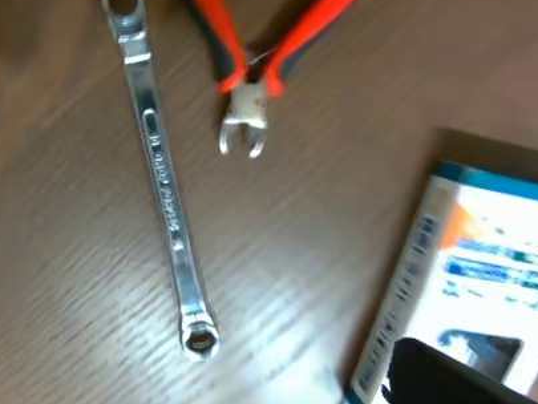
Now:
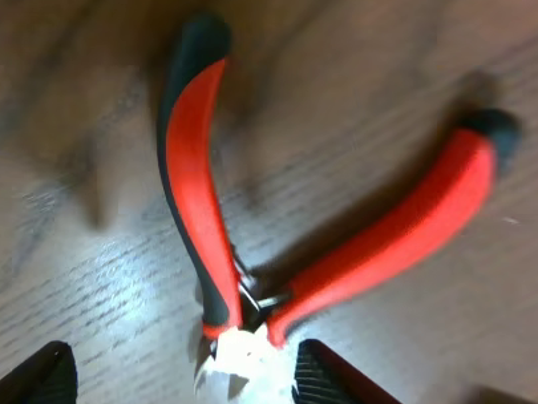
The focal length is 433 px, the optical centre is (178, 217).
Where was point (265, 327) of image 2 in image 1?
[263, 76]
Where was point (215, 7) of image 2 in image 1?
out of view
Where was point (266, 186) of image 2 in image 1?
out of view
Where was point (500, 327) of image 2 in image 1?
[438, 68]
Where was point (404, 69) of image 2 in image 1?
out of view
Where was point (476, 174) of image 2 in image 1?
out of view
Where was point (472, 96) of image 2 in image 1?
out of view
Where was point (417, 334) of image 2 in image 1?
[379, 84]
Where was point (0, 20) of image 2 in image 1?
out of view
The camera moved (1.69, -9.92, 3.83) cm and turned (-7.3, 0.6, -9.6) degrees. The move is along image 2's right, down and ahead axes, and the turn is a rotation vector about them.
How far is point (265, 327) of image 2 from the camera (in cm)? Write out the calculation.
In image 1: (263, 76)
Lens distortion: small
With the camera's turn undone = (263, 76) rotated by (7.3, -0.6, 9.6) degrees = (291, 30)
Shift in y = 30 - 327 = -297 px
Pixels from centre = 30 - 217 = -187 px
Depth = (focal length × move down - pixels from centre × move ahead) / shift = (433 × (-9.92) - (-187) × 3.83) / (-297) = (-4295.36 - (-716.21)) / (-297) = -3579.15 / (-297) = 12.1 cm
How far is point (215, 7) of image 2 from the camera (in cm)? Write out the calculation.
In image 1: out of view, so can't triangulate
Estimated depth ≈ 9.3 cm
